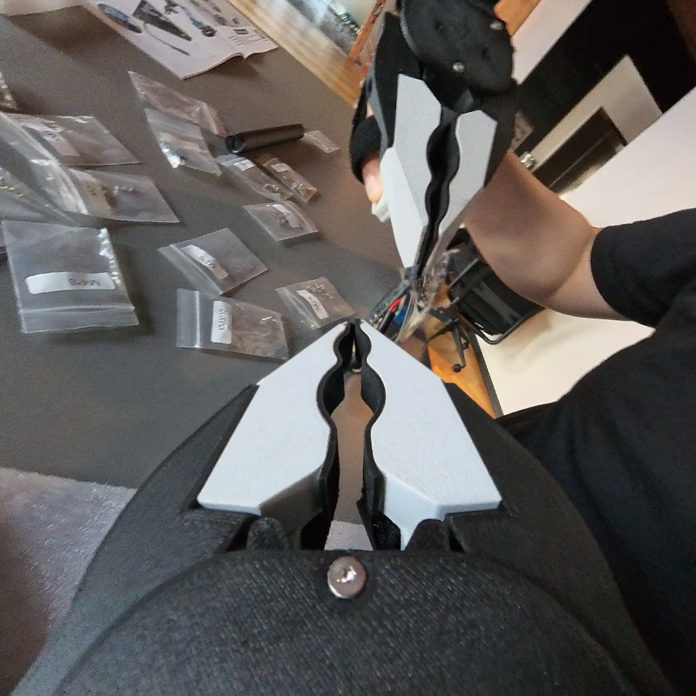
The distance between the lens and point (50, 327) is 5.4 in.
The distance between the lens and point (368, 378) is 4.0 in.
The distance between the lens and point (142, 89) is 10.9 in.
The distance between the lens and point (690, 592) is 6.9 in.
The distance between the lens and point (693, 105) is 83.1 in.
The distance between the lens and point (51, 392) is 5.0 in.
